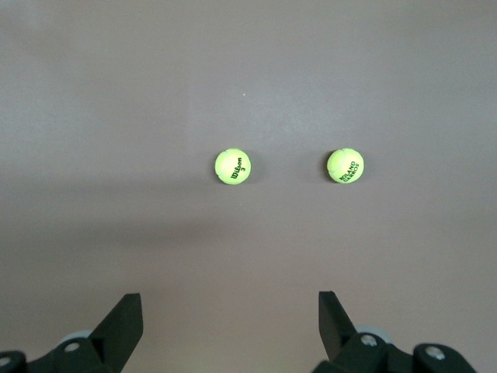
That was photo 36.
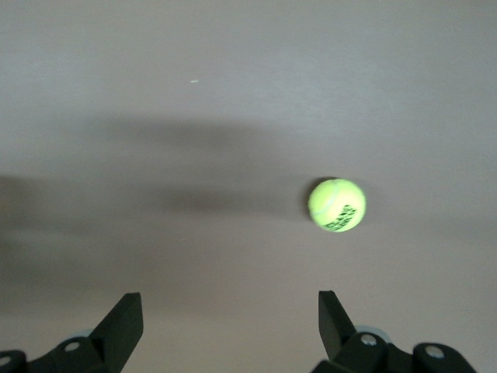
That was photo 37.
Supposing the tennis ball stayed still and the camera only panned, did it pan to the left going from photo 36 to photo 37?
Yes.
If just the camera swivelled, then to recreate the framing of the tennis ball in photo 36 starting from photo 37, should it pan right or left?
Right.
